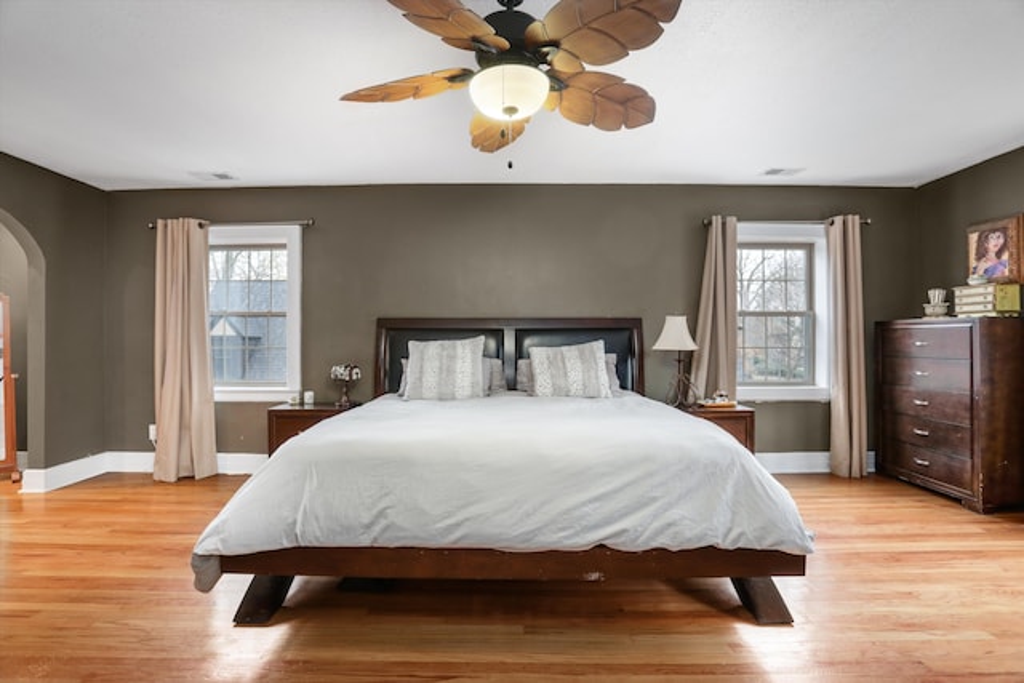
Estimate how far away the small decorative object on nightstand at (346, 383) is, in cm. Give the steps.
Edges: (345, 363), (345, 409)
Actual size ≈ 37.3 cm
Size in pixels = 409 - 363 = 46 px
Focal length ≈ 510 px
Depth = focal length × actual size / size in pixels = 510 × 37.3 / 46 = 413.5 cm
